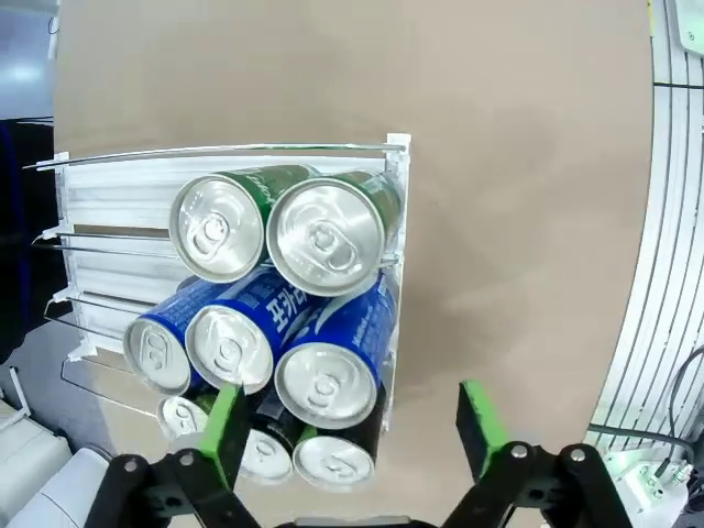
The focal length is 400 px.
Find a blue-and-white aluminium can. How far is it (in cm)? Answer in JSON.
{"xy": [238, 334], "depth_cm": 19.5}
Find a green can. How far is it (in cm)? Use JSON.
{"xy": [221, 209], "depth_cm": 17.5}
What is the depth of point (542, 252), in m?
0.291
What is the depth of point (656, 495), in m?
0.400
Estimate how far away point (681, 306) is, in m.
0.397
